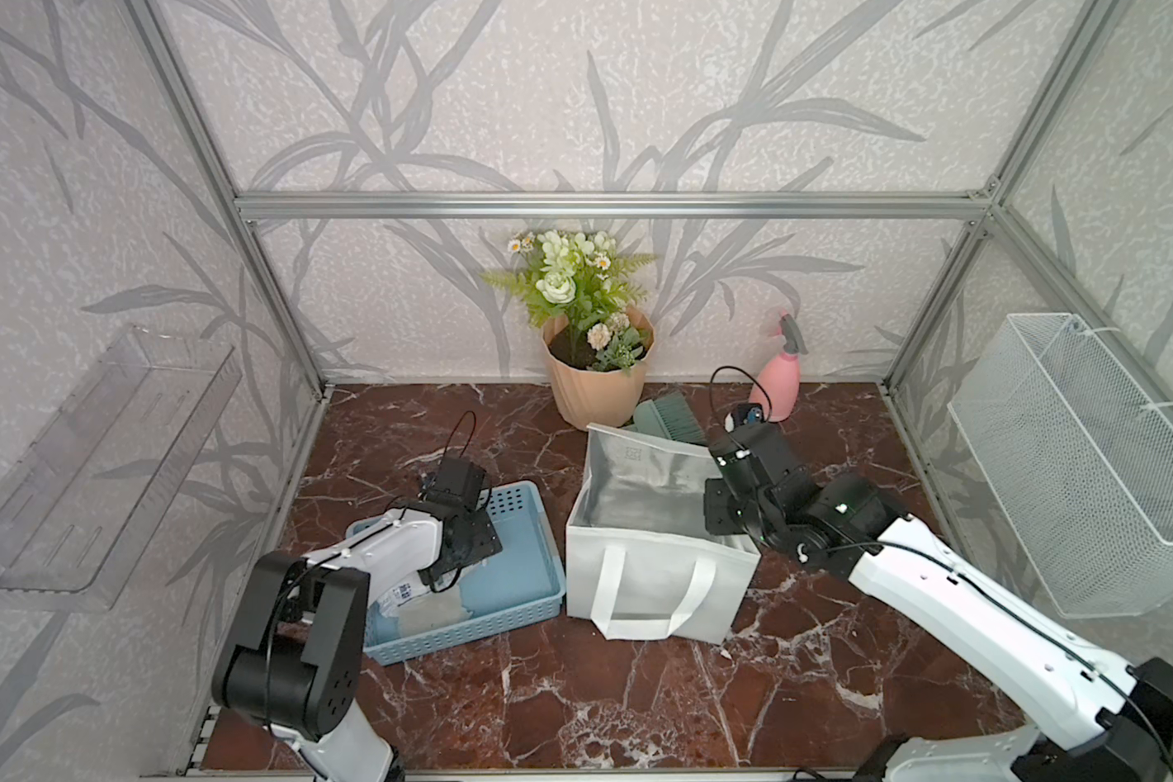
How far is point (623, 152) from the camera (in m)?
0.928
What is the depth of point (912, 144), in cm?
91.7
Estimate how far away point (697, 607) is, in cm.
75.3
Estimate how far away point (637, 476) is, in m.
0.893
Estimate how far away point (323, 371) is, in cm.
125.1
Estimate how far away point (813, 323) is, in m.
1.181
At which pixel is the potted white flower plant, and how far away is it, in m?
(596, 339), 1.032 m
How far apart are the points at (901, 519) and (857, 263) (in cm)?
71.6
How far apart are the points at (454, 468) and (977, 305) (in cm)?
91.6
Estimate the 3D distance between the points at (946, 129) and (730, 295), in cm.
40.0
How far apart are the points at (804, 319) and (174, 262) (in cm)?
105.6
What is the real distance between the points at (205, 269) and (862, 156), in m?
1.018
